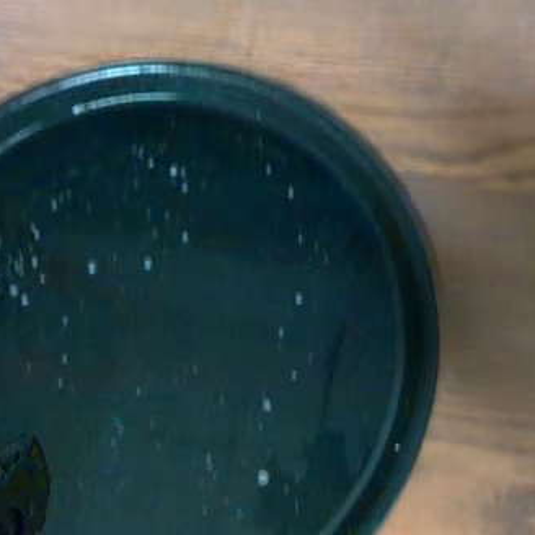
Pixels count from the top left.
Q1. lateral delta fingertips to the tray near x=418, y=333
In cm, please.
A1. right by 6.5 centimeters

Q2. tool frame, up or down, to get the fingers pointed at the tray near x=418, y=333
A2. down

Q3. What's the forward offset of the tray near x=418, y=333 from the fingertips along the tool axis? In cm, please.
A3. 19.4 centimeters

